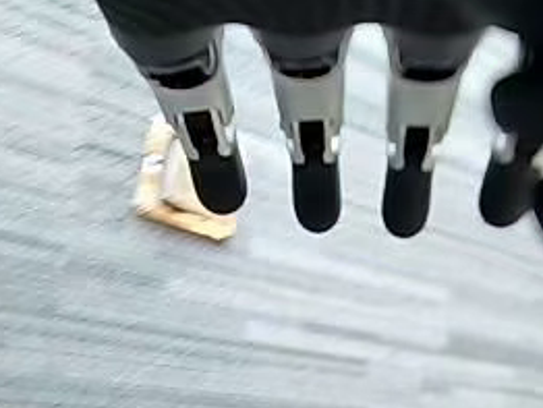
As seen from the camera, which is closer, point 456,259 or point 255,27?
point 255,27

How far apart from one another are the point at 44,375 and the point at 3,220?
5.42 inches

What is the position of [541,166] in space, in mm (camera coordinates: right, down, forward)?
(55, -8, 129)

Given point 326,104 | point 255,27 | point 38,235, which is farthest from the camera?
point 38,235

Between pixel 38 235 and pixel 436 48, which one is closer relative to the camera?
pixel 436 48

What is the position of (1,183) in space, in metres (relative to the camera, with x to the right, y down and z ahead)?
(-0.225, -0.011, 0.638)

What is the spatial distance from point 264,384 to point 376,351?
0.486ft

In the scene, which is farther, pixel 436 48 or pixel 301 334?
pixel 301 334

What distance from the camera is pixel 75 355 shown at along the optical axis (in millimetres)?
618

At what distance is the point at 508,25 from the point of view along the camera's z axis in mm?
65

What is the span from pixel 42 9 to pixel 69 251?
0.733 ft

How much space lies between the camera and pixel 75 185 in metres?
0.662

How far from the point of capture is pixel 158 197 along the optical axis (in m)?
0.689

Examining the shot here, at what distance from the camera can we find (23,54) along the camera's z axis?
67.7cm

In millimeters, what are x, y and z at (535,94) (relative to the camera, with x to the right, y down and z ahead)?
(25, -11, 62)

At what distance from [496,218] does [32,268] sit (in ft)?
1.766

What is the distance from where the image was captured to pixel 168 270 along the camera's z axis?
67.3 centimetres

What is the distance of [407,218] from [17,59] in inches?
22.06

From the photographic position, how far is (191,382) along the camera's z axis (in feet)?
2.132

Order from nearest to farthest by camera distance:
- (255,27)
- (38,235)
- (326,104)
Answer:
1. (255,27)
2. (326,104)
3. (38,235)

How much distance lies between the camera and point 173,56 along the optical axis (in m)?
0.130

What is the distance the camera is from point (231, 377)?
666 mm

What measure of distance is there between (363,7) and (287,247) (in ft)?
2.117
